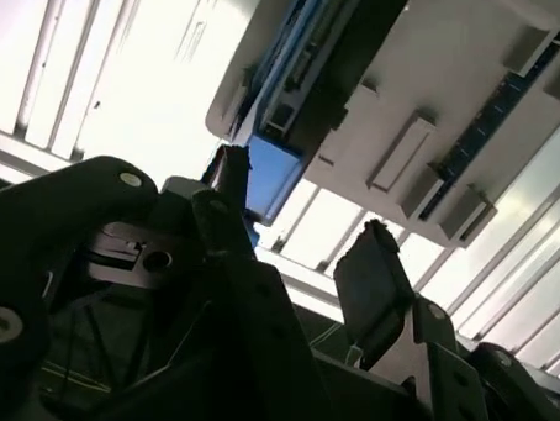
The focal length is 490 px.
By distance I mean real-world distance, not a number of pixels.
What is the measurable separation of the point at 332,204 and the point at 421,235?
0.071 metres

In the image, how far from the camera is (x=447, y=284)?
15.63 inches

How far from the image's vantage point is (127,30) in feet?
0.994

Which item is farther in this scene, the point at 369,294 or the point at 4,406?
the point at 369,294

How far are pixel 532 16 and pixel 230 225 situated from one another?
132mm

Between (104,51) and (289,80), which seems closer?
(289,80)

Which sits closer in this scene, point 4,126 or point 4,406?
point 4,406

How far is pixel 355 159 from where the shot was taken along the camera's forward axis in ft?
1.098

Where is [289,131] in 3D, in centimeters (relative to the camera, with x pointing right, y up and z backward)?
(0.3, 2.7, -17.2)

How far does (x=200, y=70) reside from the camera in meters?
0.315

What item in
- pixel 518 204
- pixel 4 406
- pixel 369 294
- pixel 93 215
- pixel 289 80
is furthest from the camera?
pixel 518 204

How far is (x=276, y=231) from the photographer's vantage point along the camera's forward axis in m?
0.371

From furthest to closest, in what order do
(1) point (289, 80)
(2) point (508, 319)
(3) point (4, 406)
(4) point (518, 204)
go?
1. (2) point (508, 319)
2. (4) point (518, 204)
3. (1) point (289, 80)
4. (3) point (4, 406)

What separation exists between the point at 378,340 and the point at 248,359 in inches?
2.28

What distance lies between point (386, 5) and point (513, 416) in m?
0.120

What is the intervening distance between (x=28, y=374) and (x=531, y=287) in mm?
417

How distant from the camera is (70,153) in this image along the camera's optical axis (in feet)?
1.108

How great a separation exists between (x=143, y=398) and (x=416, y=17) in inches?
11.19

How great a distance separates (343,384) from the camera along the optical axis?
0.086m

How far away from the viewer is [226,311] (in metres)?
0.082

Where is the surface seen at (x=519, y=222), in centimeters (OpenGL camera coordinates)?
(18.1, -1.0, -37.2)

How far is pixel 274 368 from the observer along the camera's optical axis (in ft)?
0.233

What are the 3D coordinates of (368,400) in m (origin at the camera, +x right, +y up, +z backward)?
(0.016, -0.034, -0.085)
